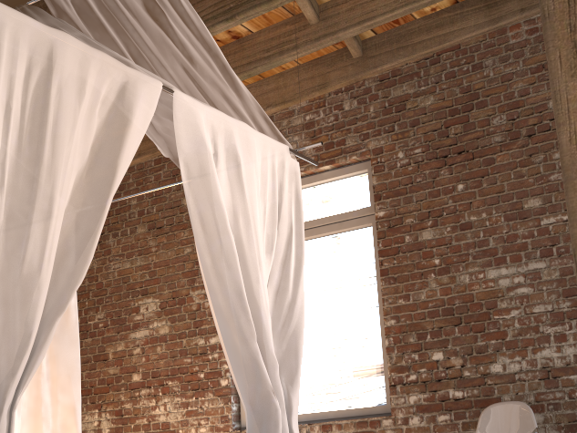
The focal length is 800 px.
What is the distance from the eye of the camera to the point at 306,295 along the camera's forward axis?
19.1 ft

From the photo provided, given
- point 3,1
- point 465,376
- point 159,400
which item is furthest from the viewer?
point 159,400

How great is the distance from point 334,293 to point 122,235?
2.07 meters

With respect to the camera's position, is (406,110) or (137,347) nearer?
(406,110)

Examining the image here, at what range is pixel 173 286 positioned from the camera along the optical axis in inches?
252

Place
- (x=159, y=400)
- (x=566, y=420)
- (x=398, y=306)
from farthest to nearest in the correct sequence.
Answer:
(x=159, y=400)
(x=398, y=306)
(x=566, y=420)

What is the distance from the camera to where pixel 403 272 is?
5315 millimetres

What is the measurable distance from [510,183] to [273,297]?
2.18m

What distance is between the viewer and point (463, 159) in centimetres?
524

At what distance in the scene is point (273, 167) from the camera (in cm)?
363

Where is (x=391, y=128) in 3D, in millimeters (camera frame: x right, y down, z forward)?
(715, -608, 5594)

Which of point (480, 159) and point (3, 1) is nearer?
point (3, 1)

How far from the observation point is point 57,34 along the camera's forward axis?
267 centimetres

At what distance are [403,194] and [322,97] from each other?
1053mm

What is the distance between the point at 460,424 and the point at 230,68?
2.69 m

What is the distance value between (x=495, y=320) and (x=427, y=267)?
0.59 m

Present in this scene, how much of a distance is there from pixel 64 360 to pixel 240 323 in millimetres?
1629

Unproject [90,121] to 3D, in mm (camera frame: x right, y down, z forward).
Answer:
(-649, -310, 2763)

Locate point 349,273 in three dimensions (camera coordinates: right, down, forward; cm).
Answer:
(43, 40, 565)

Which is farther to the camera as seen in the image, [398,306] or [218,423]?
[218,423]

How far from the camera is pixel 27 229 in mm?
2440

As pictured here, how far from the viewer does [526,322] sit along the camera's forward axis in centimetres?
478

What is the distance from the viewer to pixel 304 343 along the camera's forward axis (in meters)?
5.74
